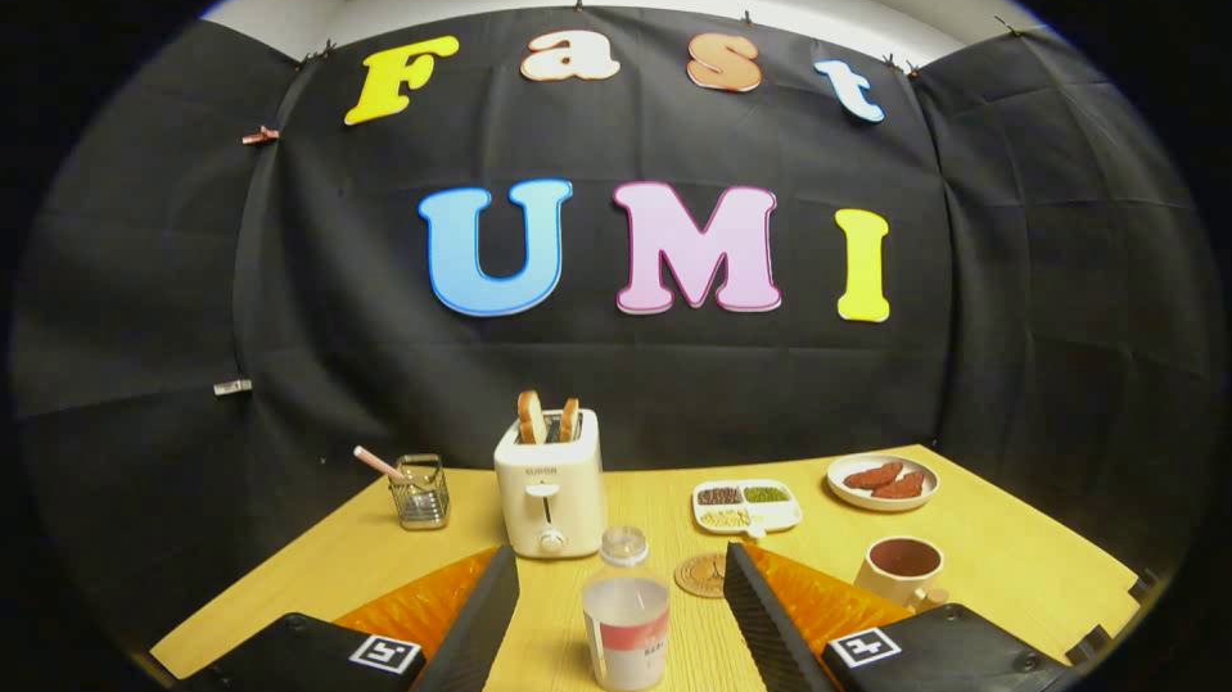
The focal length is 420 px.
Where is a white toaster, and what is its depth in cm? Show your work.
Location: (554, 505)
Opposite edges: (499, 490), (603, 480)
Span in the image = √((603 − 499)² + (490 − 480)²) = 104 px
Physical span ≈ 12.0 cm
Depth = focal length × physical span ÷ span in the image = 420 × 12.0 ÷ 104 = 48.5 cm
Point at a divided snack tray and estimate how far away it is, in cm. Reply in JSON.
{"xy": [736, 511], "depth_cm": 57.0}
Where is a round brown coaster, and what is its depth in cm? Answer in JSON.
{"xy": [702, 569], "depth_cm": 43.6}
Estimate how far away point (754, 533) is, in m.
0.499
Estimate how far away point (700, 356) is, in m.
0.854
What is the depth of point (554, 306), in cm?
81.0
